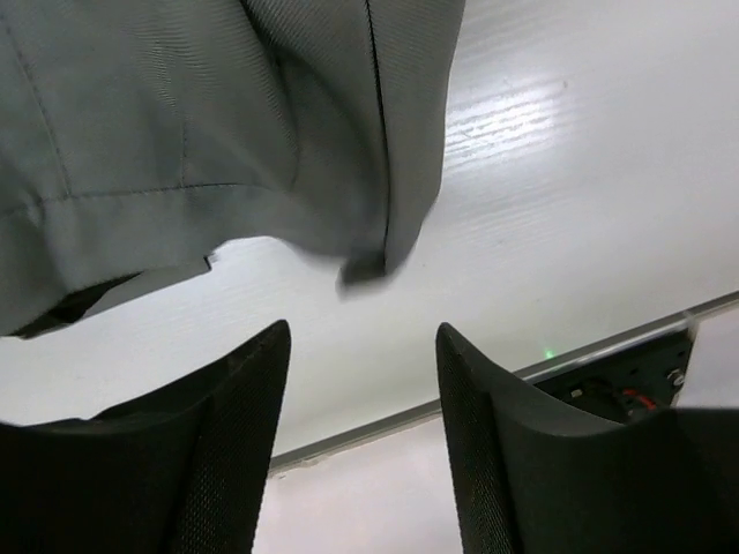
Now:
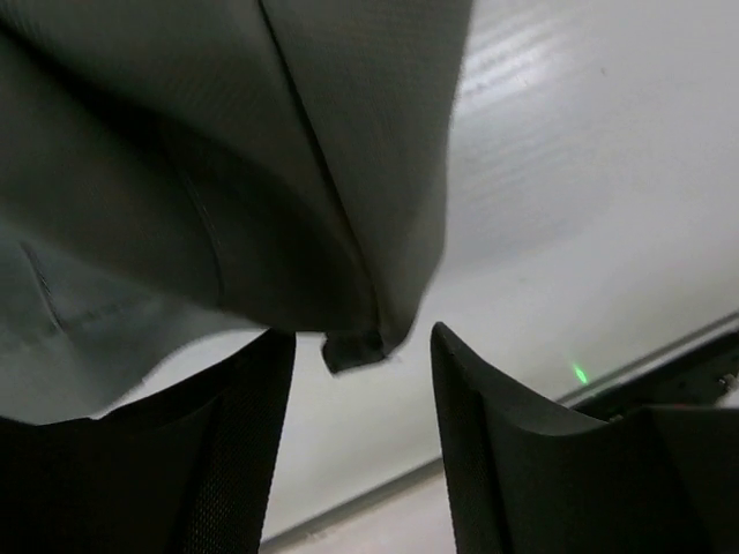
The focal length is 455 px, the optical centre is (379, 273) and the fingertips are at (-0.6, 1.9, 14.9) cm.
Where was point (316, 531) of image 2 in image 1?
[309, 457]
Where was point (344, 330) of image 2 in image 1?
[360, 249]
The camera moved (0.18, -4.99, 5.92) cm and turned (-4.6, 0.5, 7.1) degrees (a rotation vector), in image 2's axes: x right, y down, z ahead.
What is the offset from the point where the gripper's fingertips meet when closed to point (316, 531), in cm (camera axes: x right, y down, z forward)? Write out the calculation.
Same point in image 1: (309, 457)
Lens distortion: small
Without the rotation = (309, 457) rotated by (4.6, -0.5, -7.1) degrees = (327, 423)
Parallax in y = 423 - 531 = -108 px
Pixels from centre = 423 - 273 = 150 px
Depth = (focal length × move down - pixels from centre × move ahead) / parallax = (455 × (-4.99) - 150 × 5.92) / (-108) = (-2270.45 - 888) / (-108) = -3158.45 / (-108) = 29.2 cm
Right of the camera ≈ -4.1 cm
Down from the camera ≈ 16.7 cm
From the fingertips = (right, down, depth) - fingertips = (-4.1, 16.7, 29.2) - (-0.6, 1.9, 14.9) = (-3.5, 14.8, 14.3) cm
Is that point where the fingertips would close? no
